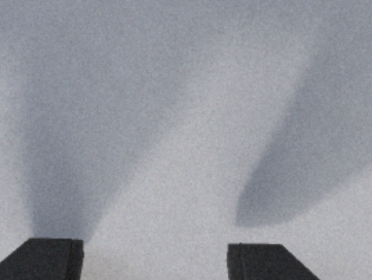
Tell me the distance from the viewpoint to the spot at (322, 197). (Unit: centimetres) 12.5
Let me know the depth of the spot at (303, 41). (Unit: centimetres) 12.0
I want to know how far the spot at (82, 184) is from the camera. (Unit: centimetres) 11.9
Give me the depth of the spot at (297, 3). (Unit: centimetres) 11.9
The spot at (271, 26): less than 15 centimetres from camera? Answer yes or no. Yes.
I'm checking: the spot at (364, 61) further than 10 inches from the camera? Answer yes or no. No.
